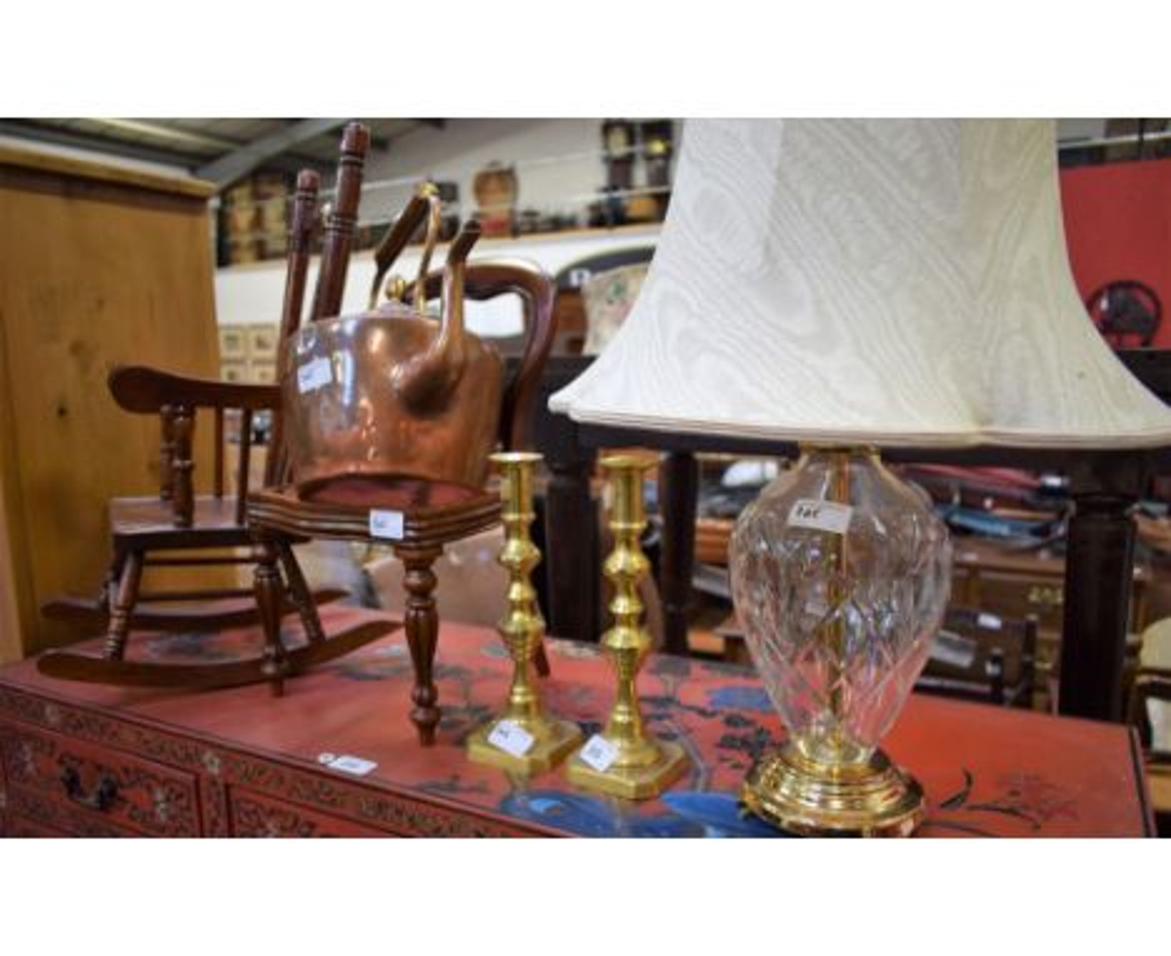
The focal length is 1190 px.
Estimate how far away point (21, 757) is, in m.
1.083
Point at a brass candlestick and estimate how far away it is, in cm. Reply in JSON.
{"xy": [626, 654], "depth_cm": 84.4}
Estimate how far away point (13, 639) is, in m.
1.186
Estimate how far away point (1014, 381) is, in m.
0.624
